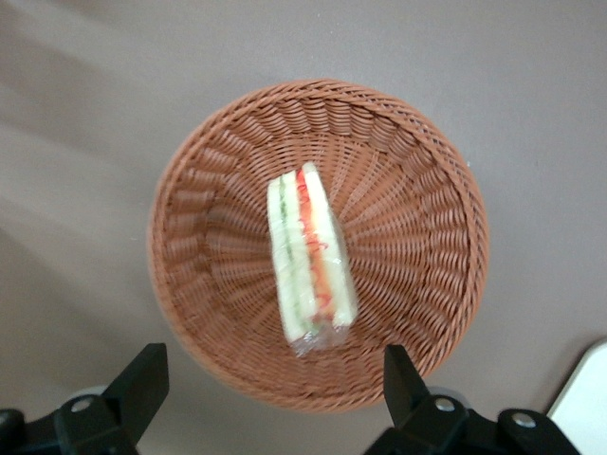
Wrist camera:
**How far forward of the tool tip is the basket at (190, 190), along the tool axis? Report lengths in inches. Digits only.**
7.3

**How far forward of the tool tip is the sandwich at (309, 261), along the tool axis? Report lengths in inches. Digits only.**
4.4

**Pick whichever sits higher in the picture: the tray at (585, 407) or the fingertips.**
the fingertips

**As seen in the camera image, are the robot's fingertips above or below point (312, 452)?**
above

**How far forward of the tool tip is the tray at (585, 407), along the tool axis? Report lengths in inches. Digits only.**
7.3

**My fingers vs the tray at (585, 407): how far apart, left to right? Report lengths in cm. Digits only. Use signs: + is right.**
29.9

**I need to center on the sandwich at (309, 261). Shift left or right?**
right

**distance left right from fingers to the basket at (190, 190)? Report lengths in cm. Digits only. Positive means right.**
-9.3

